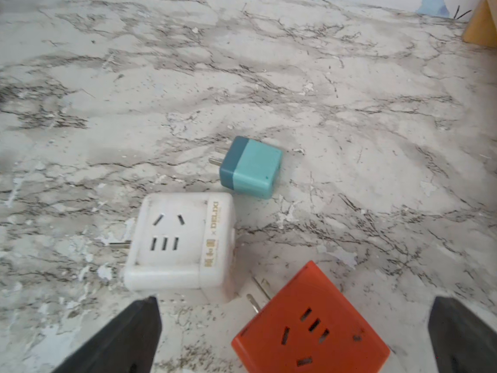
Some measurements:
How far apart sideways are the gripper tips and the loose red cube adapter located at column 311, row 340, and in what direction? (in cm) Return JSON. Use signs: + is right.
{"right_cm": 1.2}
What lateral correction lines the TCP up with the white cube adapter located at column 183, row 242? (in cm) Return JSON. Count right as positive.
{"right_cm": -6.3}
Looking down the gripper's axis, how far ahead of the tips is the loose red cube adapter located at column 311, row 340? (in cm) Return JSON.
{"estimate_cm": 2.9}
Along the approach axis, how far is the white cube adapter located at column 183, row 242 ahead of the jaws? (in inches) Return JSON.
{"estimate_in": 2.8}
